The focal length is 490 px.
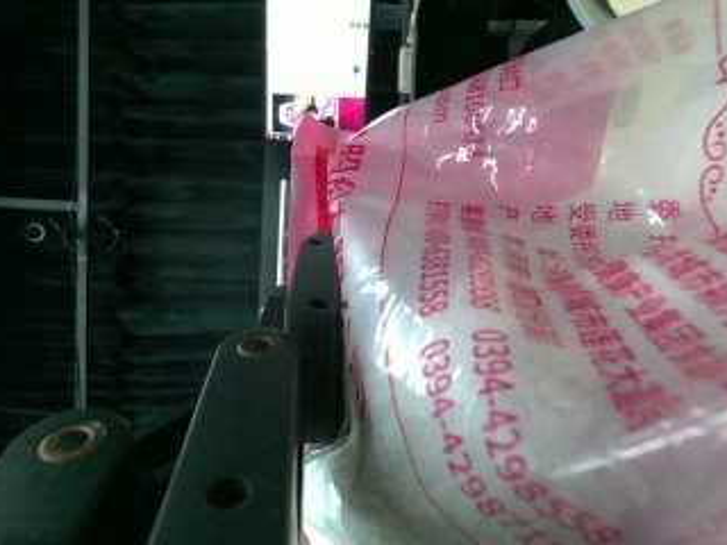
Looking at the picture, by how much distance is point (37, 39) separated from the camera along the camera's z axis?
2284mm

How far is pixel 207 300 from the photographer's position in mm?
2349

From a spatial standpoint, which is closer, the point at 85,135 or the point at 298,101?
the point at 298,101

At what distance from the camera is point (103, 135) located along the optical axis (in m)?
2.316

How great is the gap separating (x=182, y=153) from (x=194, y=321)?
79.7 cm

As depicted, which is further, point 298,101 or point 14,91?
point 14,91

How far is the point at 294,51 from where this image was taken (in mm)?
1895

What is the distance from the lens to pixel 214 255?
7.663 ft

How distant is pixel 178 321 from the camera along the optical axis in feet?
7.744

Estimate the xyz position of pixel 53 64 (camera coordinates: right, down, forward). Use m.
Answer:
(-1.458, -0.977, 2.292)

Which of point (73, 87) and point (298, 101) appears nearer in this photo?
point (298, 101)

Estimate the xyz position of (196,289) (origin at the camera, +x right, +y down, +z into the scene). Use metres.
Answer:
(-0.797, 0.082, 2.348)

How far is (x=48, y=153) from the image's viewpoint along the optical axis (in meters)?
2.320

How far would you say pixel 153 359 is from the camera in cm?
237.7

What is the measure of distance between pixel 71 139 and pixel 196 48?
0.733 m

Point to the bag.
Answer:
(587, 282)

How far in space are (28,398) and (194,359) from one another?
2.847 ft

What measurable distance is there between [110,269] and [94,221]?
239 millimetres
